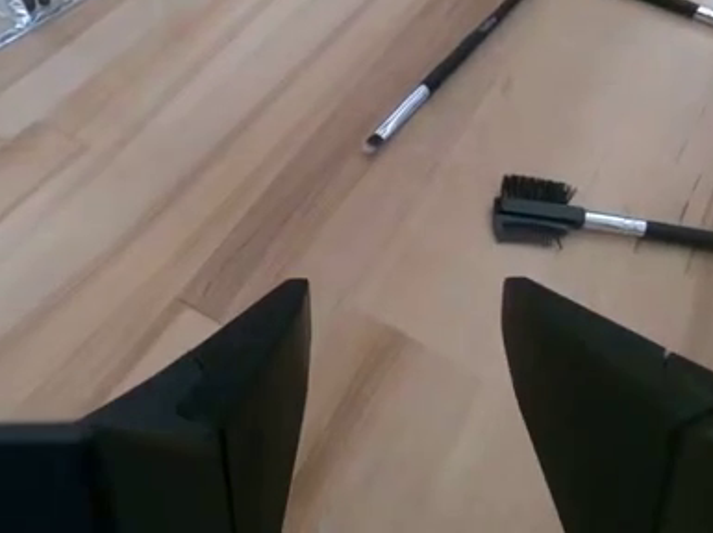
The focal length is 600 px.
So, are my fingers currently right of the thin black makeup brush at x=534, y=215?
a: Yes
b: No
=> b: No
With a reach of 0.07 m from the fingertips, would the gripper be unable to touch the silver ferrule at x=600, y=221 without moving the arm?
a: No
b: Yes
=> b: Yes
